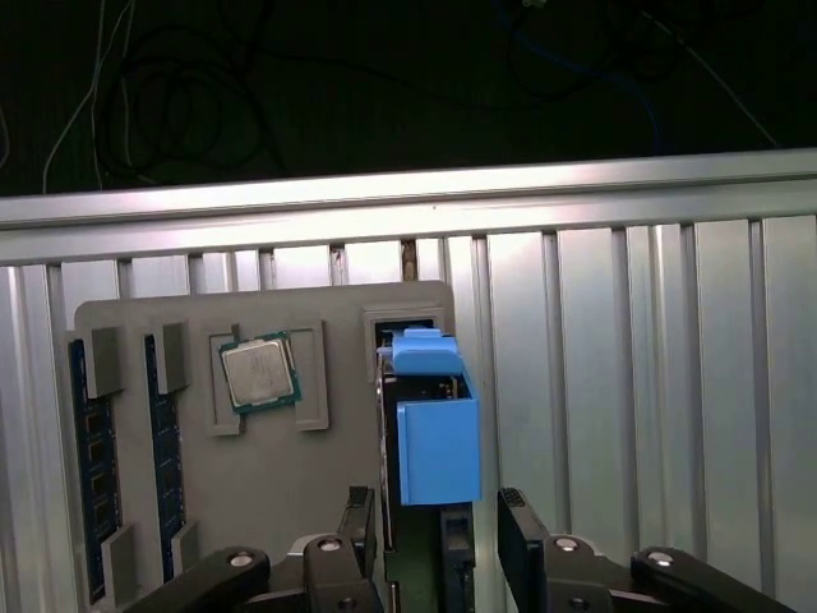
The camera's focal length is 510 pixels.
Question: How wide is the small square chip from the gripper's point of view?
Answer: about 35 mm

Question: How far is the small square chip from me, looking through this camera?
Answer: about 263 mm

